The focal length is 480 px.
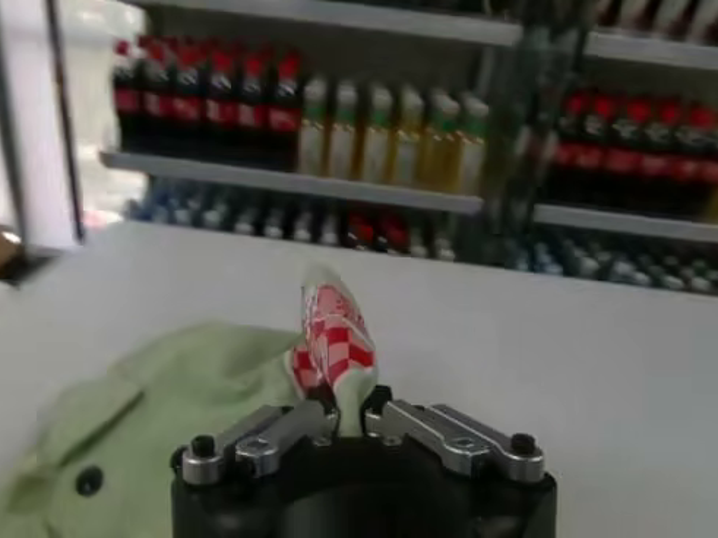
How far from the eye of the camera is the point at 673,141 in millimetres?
1119

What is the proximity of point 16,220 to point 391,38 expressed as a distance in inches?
61.98

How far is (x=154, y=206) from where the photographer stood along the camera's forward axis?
1226mm

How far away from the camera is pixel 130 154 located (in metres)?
1.077

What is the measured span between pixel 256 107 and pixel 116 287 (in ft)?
2.284

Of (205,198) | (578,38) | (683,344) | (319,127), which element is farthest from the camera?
(205,198)

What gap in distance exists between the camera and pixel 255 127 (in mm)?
1072

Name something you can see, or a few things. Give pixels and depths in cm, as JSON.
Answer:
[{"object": "shirt", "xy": [164, 402], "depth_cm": 32.7}]

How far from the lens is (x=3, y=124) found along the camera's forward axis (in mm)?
1633

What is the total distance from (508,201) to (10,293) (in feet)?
3.023

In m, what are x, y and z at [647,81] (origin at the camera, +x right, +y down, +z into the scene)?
(0.766, -0.501, 1.358)

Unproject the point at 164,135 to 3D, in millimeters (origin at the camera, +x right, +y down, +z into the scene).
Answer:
(-452, -311, 1089)

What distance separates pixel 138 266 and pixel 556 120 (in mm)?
831

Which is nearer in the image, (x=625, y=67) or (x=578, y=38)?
(x=578, y=38)

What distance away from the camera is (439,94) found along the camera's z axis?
3.786ft

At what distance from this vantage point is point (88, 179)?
160.8cm

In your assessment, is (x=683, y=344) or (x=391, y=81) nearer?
(x=683, y=344)

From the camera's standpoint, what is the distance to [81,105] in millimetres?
1520
